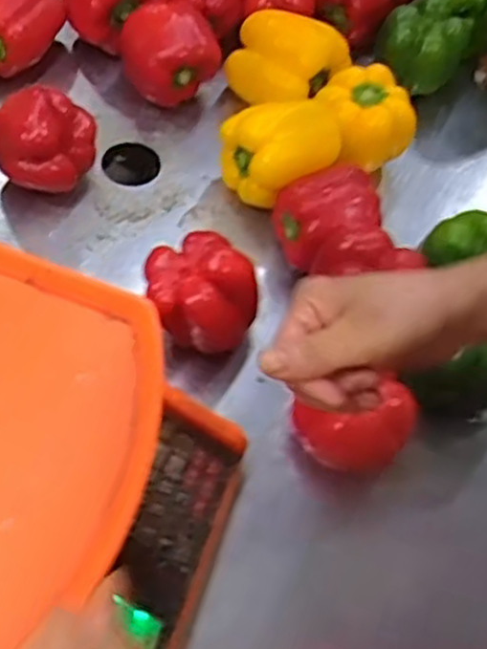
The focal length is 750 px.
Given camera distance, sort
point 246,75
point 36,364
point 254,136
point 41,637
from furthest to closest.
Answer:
point 246,75 > point 254,136 > point 36,364 > point 41,637

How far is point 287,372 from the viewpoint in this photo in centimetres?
39.8

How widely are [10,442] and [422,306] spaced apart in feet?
0.848

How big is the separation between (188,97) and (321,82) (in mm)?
137

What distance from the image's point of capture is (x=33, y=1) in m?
0.722

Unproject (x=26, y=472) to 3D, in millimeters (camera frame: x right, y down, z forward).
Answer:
(-133, 91, 455)

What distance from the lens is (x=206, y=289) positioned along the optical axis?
0.564 metres

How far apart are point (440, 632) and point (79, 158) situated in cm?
47.9

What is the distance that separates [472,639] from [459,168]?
44.0 centimetres

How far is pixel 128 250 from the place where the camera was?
2.219ft

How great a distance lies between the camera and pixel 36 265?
0.507 metres

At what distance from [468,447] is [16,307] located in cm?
37.7

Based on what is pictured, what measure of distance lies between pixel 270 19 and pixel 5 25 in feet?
0.843

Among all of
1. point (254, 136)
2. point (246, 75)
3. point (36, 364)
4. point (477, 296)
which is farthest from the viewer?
point (246, 75)

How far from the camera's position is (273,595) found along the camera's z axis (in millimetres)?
554

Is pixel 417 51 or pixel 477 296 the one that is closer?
pixel 477 296

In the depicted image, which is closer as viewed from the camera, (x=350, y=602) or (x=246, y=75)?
(x=350, y=602)

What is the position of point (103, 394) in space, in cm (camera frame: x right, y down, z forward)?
(-9.1, 4.5, 48.4)

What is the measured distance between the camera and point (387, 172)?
2.531 ft

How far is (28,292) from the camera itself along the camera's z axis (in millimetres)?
508

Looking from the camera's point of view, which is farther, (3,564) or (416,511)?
(416,511)

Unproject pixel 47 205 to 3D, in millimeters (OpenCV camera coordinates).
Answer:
(-183, -112, 685)

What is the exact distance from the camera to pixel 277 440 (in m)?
0.622
